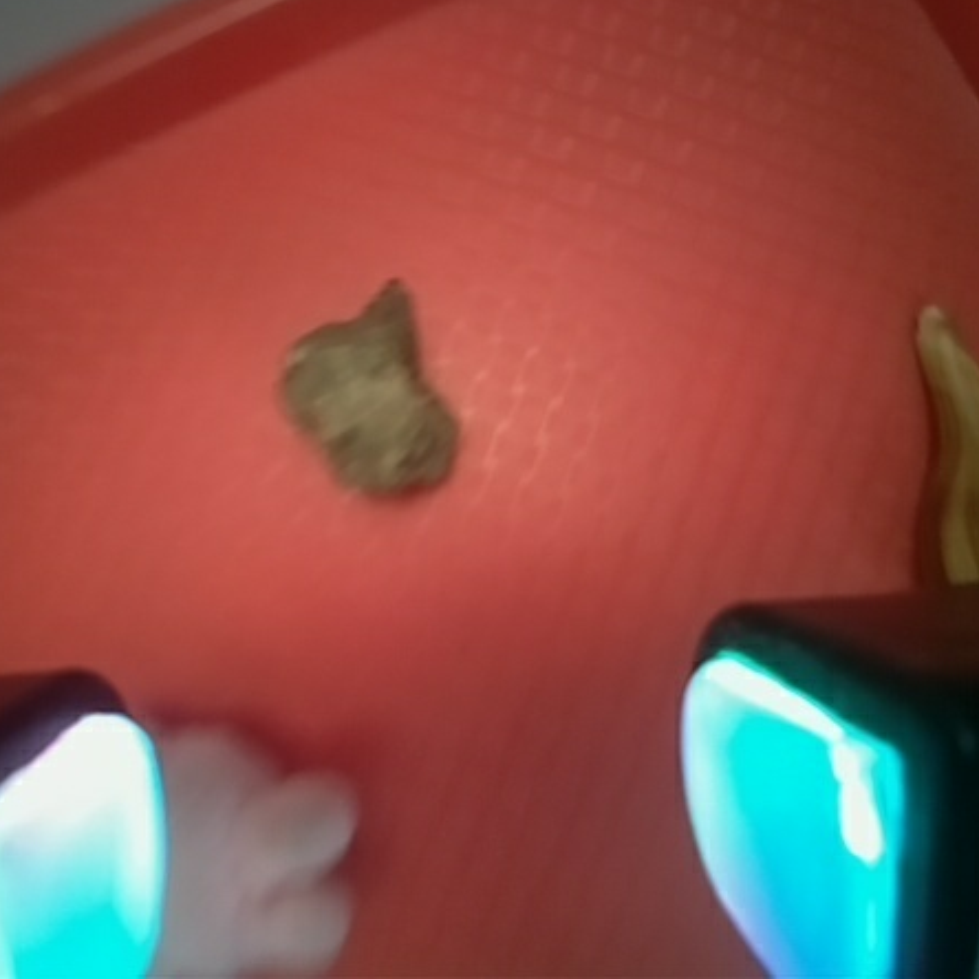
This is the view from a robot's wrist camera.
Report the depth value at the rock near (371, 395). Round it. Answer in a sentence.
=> It's about 0.13 m away.
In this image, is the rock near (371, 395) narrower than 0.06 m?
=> yes
